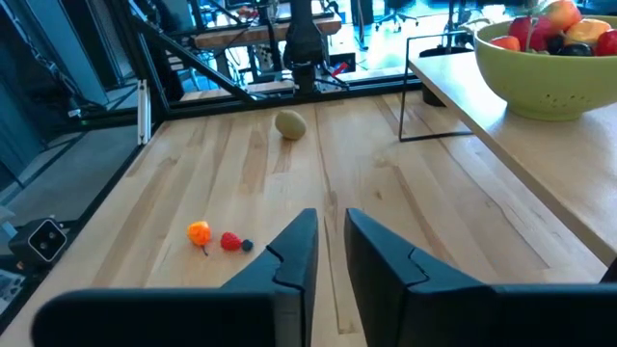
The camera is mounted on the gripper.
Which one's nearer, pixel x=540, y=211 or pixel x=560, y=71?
pixel x=560, y=71
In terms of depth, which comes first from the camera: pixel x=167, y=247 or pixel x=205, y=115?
pixel x=167, y=247
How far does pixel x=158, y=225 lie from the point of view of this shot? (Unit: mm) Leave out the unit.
462
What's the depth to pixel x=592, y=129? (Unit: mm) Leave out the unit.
271
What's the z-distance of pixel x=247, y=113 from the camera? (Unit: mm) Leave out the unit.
770
